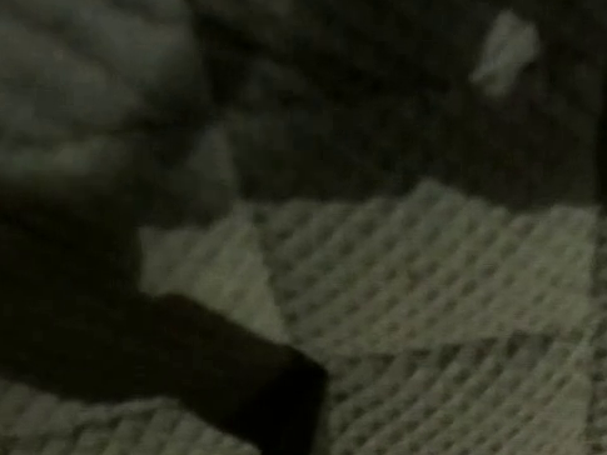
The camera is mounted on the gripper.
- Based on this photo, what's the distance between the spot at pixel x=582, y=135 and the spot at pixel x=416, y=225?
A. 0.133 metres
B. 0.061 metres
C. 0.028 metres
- C. 0.028 metres
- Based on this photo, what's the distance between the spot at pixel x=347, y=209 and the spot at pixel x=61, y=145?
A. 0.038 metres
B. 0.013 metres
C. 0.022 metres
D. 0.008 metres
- A. 0.038 metres
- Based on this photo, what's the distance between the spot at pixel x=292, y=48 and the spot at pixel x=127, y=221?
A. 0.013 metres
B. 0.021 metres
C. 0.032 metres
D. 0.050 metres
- C. 0.032 metres
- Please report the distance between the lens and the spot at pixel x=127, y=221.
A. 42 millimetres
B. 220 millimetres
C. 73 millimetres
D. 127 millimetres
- D. 127 millimetres
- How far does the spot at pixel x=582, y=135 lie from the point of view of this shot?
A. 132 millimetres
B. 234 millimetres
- A. 132 millimetres
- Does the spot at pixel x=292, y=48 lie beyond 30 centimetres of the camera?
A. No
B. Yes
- A. No
